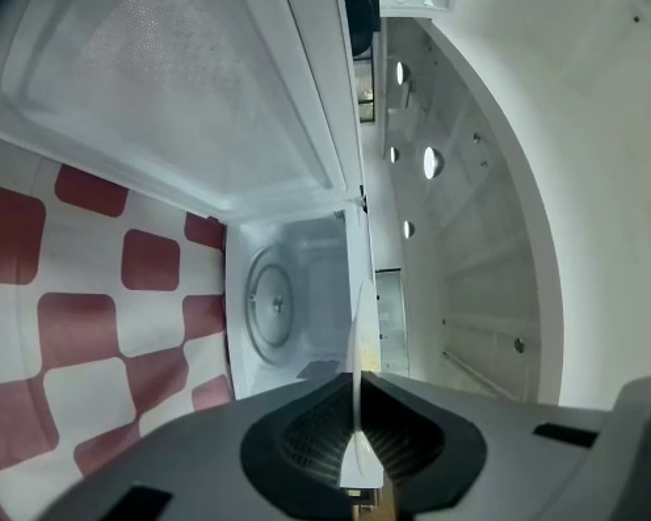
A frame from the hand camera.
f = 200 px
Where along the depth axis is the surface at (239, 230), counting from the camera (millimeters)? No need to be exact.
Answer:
325 millimetres
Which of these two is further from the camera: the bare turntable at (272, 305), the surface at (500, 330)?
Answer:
the surface at (500, 330)
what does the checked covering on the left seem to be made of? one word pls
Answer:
Fabric
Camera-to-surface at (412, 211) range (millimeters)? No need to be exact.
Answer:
5768 millimetres
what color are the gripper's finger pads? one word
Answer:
Black
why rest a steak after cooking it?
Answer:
So it keeps more of its juices
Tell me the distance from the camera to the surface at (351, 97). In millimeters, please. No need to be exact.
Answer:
118 millimetres
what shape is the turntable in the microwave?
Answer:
It's round, like a flat disc.
